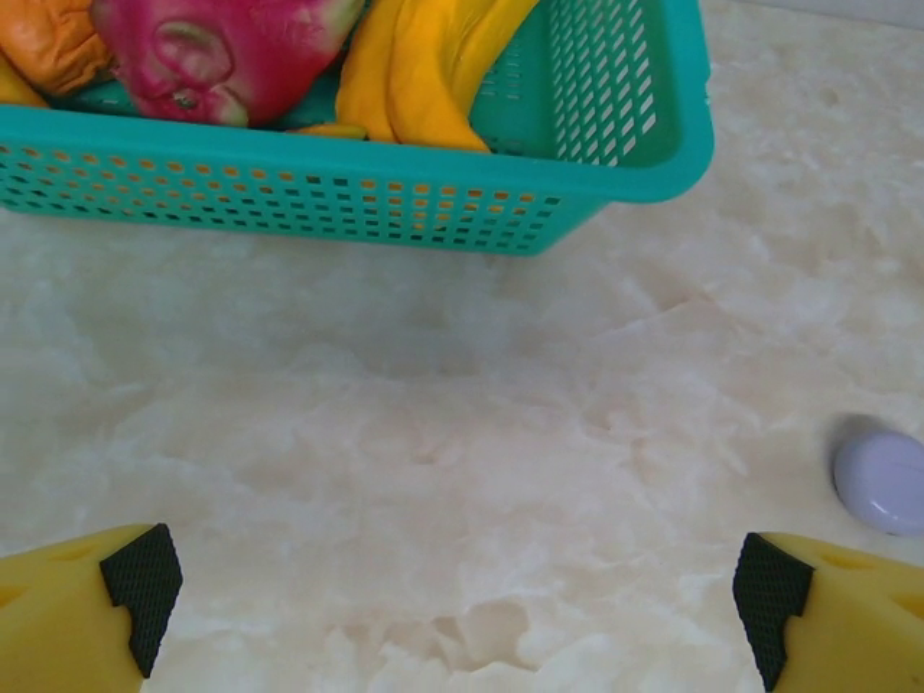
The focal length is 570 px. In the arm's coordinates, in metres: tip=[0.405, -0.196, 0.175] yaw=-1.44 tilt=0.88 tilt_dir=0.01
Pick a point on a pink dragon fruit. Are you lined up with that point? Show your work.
Pink dragon fruit: at (199, 61)
Where the gripper would land if lowered straight down: (398, 585)
Gap right in the image ~ -0.097 m
Gap up in the image ~ 0.196 m
Image right, in the arm's axes = (cos(yaw), sin(yaw)) = (cos(-1.44), sin(-1.44)) = (0.130, -0.991)
Image up, in the arm's axes = (-sin(yaw), cos(yaw)) = (0.991, 0.130)
Move = gap right * image right + gap up * image up = -0.097 * (0.130, -0.991) + 0.196 * (0.991, 0.130) = (0.182, 0.122) m
New position = tip + move = (0.405, -0.196) + (0.182, 0.122) = (0.587, -0.074) m
Distance to move = sqrt(0.182**2 + 0.122**2) = 0.219 m
Lined up (within 0.02 m)? 0.219 >= 0.02, so no
